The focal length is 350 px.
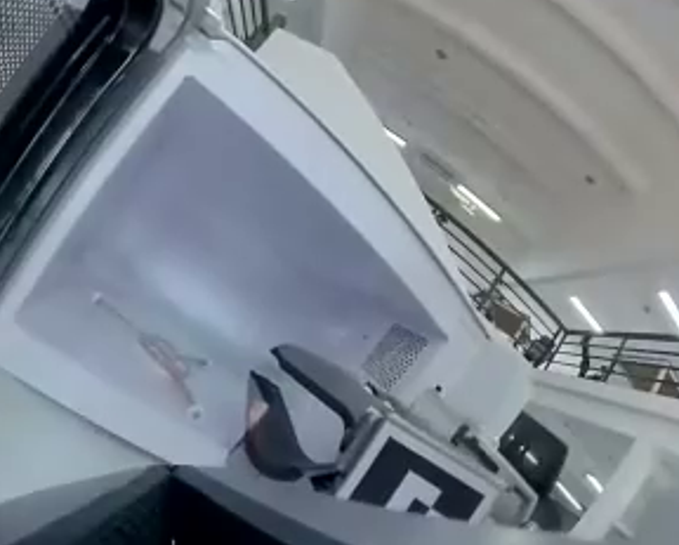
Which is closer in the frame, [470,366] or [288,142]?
[288,142]

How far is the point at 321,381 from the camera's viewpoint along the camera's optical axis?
0.753ft

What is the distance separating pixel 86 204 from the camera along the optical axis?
0.15 meters

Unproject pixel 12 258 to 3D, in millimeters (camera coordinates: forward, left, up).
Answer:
(110, 137, 9)

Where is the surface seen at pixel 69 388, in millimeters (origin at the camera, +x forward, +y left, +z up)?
(164, 156, -71)

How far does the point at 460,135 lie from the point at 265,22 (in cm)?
267.6

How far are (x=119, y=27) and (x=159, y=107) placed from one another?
0.202 ft

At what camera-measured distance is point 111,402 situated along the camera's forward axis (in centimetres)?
18.0

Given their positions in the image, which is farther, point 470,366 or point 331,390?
point 470,366

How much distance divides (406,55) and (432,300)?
4.74 m

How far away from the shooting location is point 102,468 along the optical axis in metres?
0.17

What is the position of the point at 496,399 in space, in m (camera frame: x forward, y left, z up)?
(0.324, -0.144, -0.107)

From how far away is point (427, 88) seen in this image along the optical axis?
14.402ft

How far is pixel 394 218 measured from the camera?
0.25 meters

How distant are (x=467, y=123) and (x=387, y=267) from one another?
4.93 m

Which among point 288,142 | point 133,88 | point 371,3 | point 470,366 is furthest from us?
point 371,3

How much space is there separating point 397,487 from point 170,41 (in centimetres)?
20.1

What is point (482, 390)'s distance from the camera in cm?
31.0

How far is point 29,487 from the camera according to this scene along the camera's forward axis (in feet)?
0.38

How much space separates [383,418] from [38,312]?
20.6 centimetres

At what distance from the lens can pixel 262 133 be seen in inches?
7.55

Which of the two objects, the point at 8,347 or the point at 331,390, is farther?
the point at 331,390

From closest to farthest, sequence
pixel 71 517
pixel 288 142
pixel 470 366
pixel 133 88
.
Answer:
1. pixel 71 517
2. pixel 133 88
3. pixel 288 142
4. pixel 470 366
